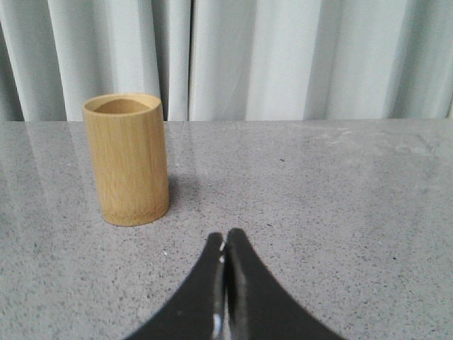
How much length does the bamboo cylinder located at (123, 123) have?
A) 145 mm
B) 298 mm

A)

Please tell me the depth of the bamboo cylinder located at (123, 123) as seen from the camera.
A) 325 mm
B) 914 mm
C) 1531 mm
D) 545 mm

A)

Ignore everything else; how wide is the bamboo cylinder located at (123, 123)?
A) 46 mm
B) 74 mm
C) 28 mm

B)

